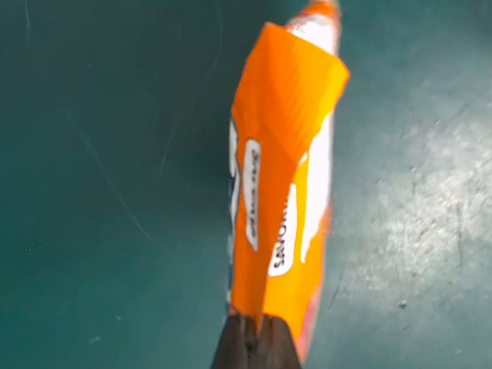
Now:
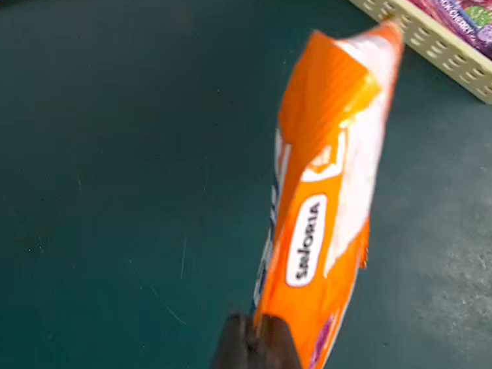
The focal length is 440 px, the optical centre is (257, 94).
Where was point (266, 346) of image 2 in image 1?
on the gripper
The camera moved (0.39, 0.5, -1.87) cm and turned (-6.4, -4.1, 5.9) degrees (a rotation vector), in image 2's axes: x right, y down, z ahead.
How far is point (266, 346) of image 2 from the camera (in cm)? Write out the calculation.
Same point in image 1: it moves with the camera, so can't triangulate
Depth by eye: about 8.3 cm
